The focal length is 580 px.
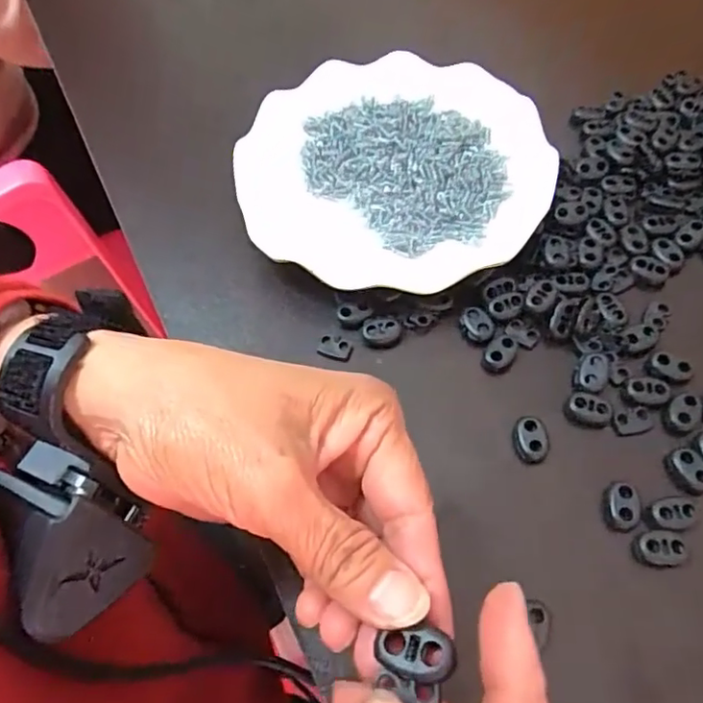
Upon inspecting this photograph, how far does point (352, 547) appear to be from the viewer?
0.531 feet

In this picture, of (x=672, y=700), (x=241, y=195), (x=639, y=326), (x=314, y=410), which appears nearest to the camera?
(x=314, y=410)

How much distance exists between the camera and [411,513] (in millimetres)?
173

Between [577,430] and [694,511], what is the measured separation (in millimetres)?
59

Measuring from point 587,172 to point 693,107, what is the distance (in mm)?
87

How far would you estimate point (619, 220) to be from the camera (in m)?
0.334

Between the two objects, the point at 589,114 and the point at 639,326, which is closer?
the point at 639,326

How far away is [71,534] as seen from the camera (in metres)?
0.169

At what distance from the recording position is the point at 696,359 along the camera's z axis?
0.290 metres

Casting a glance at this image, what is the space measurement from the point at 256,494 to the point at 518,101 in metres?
0.304

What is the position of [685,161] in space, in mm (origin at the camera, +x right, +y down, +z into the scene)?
(197, -112, 344)

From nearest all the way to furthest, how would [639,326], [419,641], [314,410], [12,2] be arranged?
[419,641]
[314,410]
[639,326]
[12,2]

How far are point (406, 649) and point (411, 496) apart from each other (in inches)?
1.63

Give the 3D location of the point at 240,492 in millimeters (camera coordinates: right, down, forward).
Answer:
(-30, 37, 155)

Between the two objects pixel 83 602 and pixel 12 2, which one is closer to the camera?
pixel 83 602

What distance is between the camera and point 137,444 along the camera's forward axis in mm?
169

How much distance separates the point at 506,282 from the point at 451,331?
4.0 cm

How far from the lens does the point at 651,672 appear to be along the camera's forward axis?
232mm

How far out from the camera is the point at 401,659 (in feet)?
0.498

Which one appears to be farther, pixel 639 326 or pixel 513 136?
pixel 513 136

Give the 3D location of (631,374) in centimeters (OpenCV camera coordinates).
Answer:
(14.0, 1.1, 29.0)

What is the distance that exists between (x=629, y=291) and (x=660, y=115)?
0.134m

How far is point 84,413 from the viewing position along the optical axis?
0.179 metres
